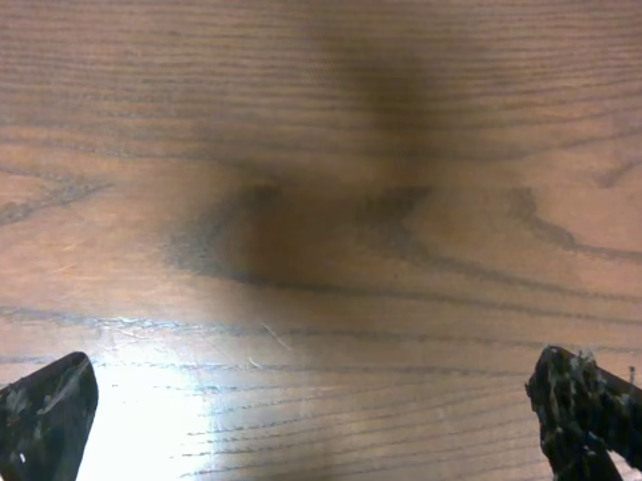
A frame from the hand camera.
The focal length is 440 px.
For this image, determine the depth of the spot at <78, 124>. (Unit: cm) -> 20.0 centimeters
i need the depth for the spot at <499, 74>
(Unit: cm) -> 23.8 centimeters
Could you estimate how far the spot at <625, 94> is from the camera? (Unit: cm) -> 24.9 centimeters
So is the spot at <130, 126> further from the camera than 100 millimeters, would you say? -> Yes
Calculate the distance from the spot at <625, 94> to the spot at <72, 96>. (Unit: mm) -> 295 millimeters
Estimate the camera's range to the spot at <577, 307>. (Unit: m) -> 0.231 meters
